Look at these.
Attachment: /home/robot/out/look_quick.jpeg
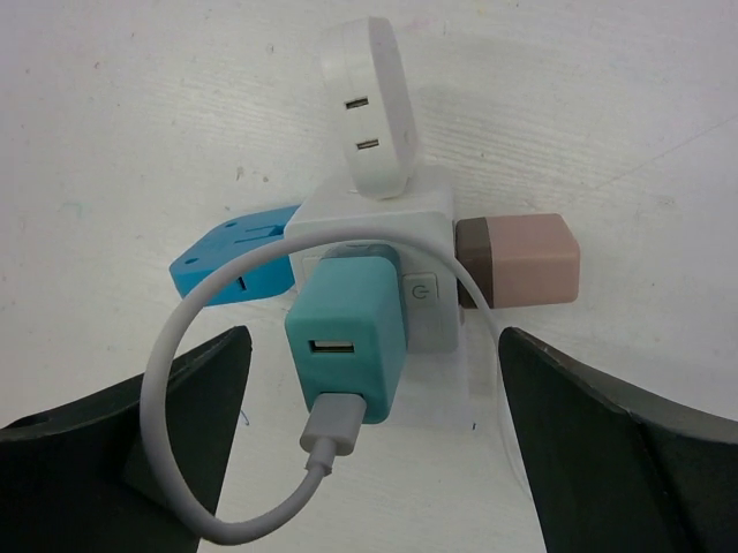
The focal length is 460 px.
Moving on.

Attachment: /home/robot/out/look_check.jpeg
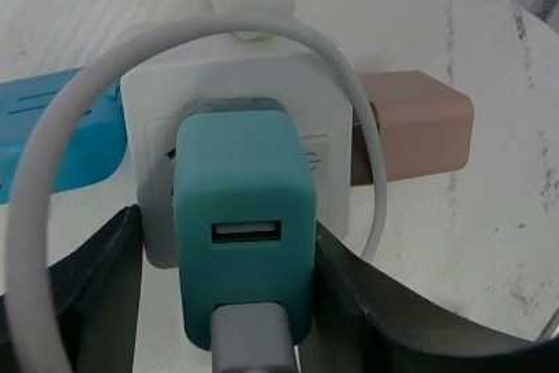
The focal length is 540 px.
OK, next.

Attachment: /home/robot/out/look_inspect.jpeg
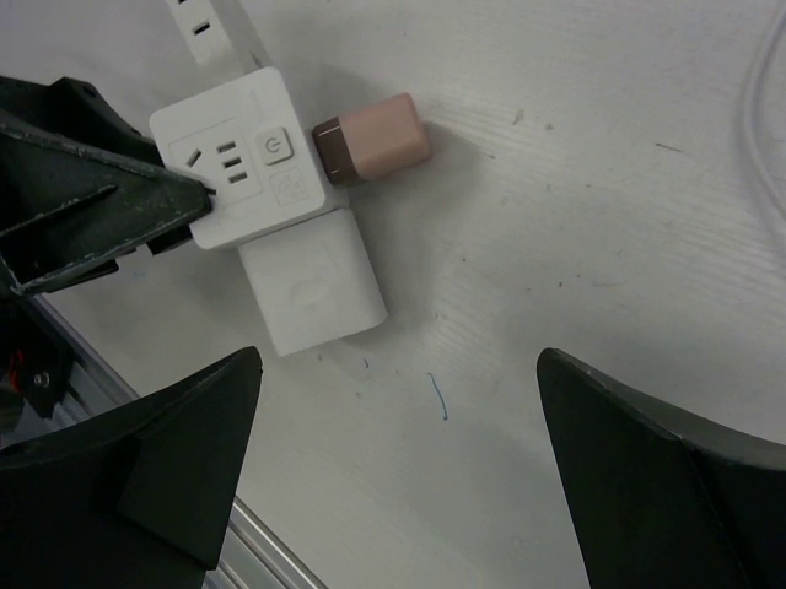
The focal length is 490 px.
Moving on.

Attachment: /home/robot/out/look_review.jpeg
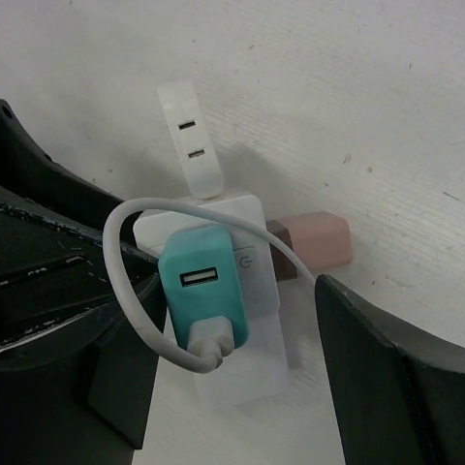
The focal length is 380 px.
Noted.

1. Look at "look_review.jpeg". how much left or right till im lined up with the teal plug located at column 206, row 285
1.1 centimeters left
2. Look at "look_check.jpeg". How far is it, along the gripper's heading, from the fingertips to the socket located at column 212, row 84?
1.6 centimeters
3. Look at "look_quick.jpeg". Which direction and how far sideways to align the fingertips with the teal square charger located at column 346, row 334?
0.7 centimeters left
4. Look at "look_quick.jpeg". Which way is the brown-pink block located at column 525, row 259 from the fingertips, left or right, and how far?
5.7 centimeters right
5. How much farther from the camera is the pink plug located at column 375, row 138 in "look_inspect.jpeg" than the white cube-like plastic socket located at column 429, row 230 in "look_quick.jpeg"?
5.5 centimeters
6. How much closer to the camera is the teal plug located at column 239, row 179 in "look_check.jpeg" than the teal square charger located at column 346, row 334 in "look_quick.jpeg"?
2.2 centimeters
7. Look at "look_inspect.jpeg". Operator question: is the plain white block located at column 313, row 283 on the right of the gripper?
no
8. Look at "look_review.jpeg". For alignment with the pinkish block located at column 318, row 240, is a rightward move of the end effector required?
yes
